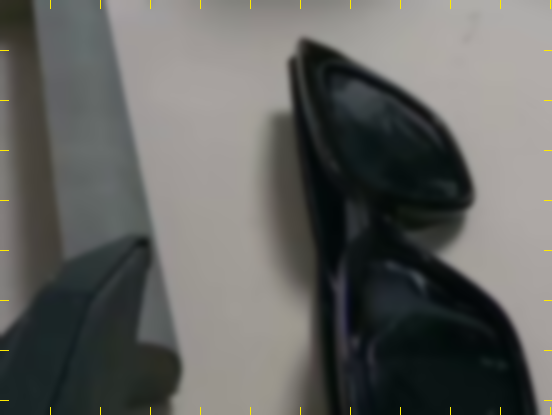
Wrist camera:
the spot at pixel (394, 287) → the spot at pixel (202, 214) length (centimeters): 6.2
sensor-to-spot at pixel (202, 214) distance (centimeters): 23.4
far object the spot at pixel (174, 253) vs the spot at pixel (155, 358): spot at pixel (174, 253)
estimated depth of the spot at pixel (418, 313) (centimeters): 19.8
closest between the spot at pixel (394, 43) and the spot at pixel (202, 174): spot at pixel (202, 174)
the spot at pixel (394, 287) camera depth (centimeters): 20.0
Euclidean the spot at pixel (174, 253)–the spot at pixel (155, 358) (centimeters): 4.8
